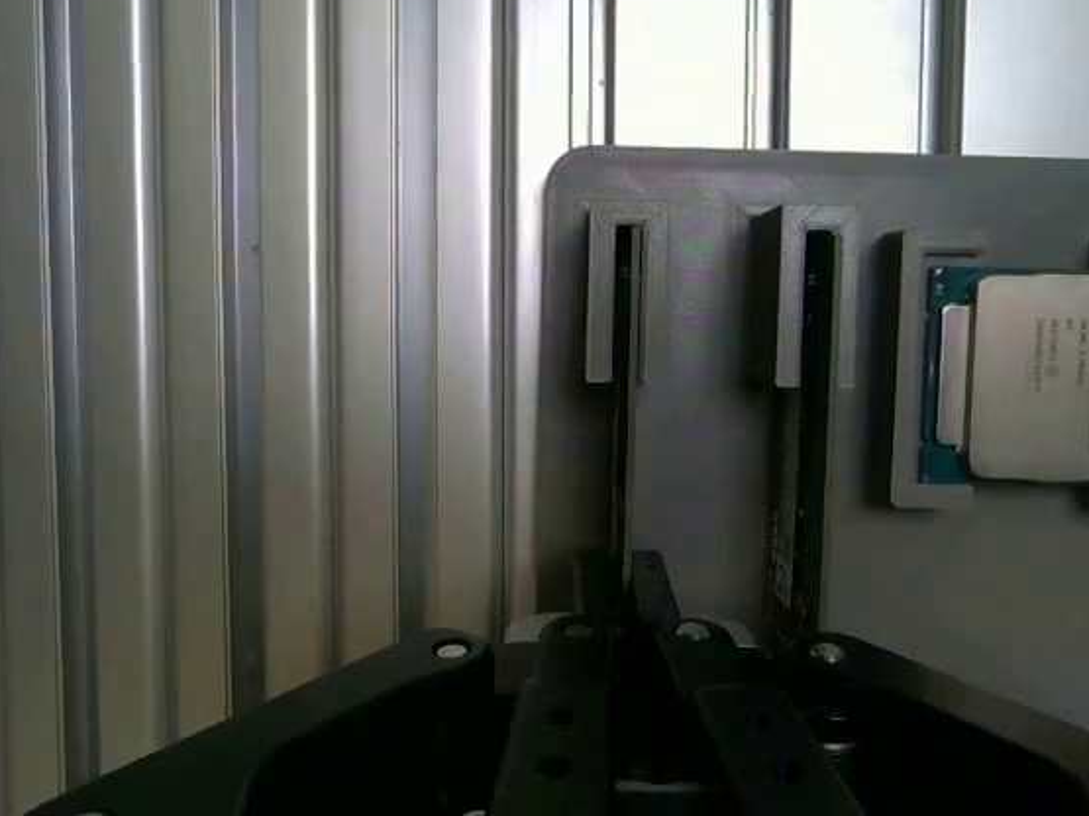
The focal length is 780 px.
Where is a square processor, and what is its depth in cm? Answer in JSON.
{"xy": [1052, 365], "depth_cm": 15.4}
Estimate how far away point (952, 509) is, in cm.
17.0
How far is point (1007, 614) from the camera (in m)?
0.171
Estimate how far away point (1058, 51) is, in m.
0.173
